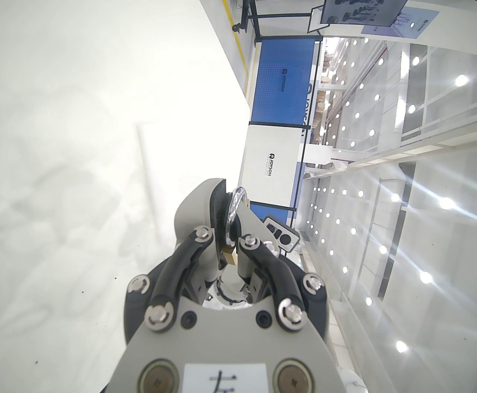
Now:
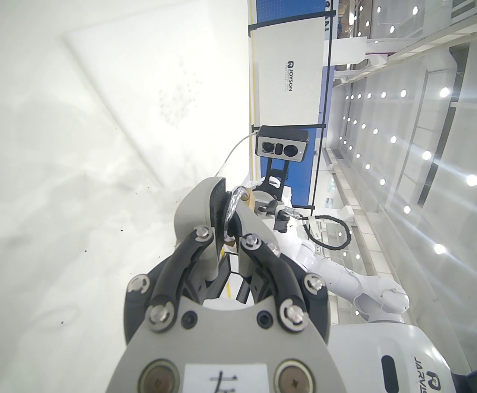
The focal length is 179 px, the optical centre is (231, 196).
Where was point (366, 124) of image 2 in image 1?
[330, 214]
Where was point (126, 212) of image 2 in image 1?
[123, 261]
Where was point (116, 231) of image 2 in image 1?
[110, 274]
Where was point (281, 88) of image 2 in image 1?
[262, 172]
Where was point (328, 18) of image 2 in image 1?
[304, 129]
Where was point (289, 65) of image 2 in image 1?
[270, 156]
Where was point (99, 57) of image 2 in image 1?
[151, 140]
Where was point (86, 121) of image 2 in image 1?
[127, 181]
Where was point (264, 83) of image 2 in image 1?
[249, 165]
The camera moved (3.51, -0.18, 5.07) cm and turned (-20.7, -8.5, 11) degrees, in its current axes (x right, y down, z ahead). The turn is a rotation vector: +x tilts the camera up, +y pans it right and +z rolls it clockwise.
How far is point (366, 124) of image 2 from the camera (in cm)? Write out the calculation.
Match in image 1: (330, 214)
Lens distortion: too large to triangulate
Estimated depth ≈ 559.4 cm
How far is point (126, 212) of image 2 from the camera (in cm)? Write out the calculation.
Match in image 1: (123, 261)
Lens distortion: small
Corrected for the turn = (123, 261) rotated by (20.7, 8.5, -11) degrees = (169, 206)
Disparity in x = 169 - 126 = 43 px
Pixels from centre = 169 - 231 = -62 px
Depth = (focal length × move right - pixels from centre × move ahead) / disparity = (179 × 3.51 - (-62) × 5.07) / 43 = (628.29 - (-314.34)) / 43 = 942.63 / 43 = 21.9 cm
